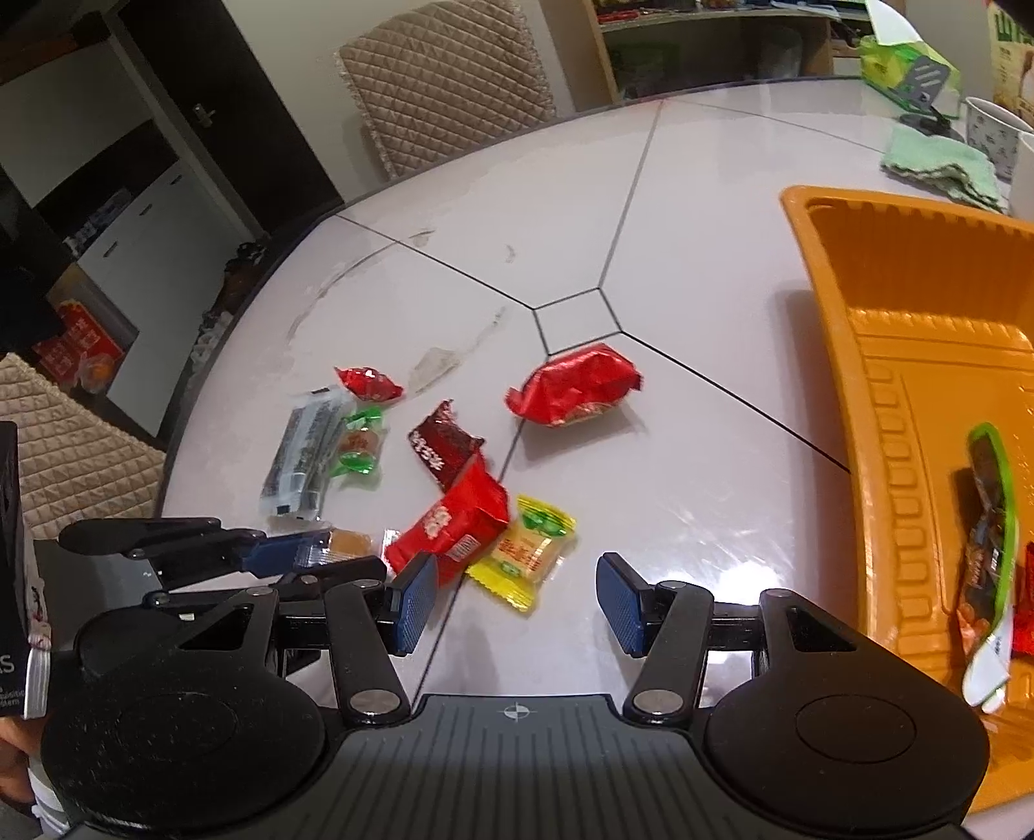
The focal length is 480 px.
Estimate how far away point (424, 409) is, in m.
0.29
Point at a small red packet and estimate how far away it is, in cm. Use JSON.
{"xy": [368, 383], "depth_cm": 28.3}
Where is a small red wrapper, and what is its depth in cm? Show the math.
Pixel: (583, 383)
Edges: (511, 411), (632, 365)
Apparent size = √((632 - 511)² + (411 - 365)²) = 129 px
Actual size ≈ 5.9 cm
Distance = focal length · actual size / apparent size = 480 · 5.9 / 129 = 22.0 cm
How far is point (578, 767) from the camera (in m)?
0.05
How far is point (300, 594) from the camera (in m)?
0.17
